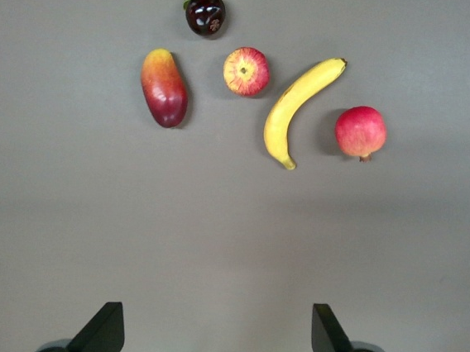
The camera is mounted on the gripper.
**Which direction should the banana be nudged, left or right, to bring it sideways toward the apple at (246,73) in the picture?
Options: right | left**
left

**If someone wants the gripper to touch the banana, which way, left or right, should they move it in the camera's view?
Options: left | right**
right

